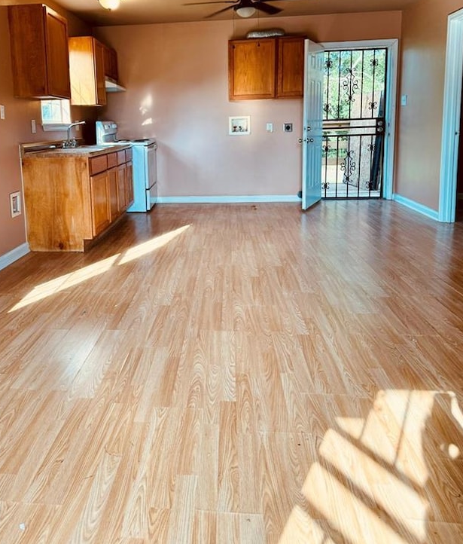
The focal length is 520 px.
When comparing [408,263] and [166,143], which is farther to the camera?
[166,143]

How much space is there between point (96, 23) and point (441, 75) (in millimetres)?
4410

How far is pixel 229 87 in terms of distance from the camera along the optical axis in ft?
23.7

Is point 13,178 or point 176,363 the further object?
point 13,178

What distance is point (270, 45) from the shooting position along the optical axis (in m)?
6.93

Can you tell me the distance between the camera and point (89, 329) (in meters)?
2.93

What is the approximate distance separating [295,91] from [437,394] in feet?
18.8

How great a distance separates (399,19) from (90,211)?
4.99 m

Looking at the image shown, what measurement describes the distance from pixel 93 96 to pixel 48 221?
1985mm

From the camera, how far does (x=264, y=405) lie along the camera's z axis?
82.2 inches

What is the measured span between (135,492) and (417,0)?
260 inches

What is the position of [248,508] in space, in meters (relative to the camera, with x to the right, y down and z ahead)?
(0.05, 0.68, 1.51)

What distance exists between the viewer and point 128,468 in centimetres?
170

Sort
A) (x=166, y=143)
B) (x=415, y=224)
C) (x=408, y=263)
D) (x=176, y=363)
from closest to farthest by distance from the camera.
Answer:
(x=176, y=363) → (x=408, y=263) → (x=415, y=224) → (x=166, y=143)

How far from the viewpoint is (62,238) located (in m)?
4.77

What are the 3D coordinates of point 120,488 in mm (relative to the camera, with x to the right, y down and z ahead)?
(-338, 662, 1599)

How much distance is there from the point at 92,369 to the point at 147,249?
2.44 meters

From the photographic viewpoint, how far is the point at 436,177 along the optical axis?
5937mm

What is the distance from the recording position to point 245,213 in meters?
6.72

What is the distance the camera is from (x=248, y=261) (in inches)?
171

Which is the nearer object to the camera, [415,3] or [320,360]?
[320,360]

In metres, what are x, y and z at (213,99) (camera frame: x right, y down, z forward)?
(-0.25, -2.40, 7.34)

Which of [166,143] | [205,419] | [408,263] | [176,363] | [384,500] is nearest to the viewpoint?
[384,500]
